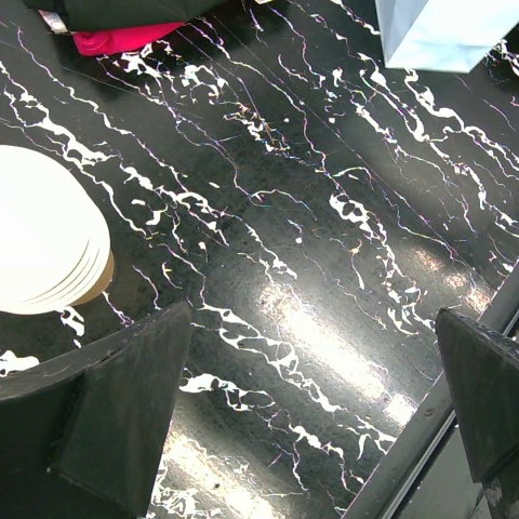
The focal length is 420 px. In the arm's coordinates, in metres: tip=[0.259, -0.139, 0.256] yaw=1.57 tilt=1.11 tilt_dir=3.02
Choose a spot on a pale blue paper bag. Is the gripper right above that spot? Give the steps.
Pale blue paper bag: pixel (429, 35)
Spot straight below the gripper: (250, 344)
Offset right in the image: about 0.157 m
Offset up in the image: about 0.309 m
Image right, in the arm's axes = (cos(yaw), sin(yaw)) = (cos(1.57), sin(1.57)) = (0.001, 1.000)
Image up, in the arm's axes = (-sin(yaw), cos(yaw)) = (-1.000, 0.001)
Move = offset right * image right + offset up * image up = 0.157 * (0.001, 1.000) + 0.309 * (-1.000, 0.001) = (-0.309, 0.157) m
Goal = tip + move = (0.259, -0.139) + (-0.309, 0.157) = (-0.050, 0.018) m
Distance to move = sqrt((-0.309)^2 + 0.157^2) = 0.347 m
Lined up (within 0.02 m)? 0.347 >= 0.02, so no
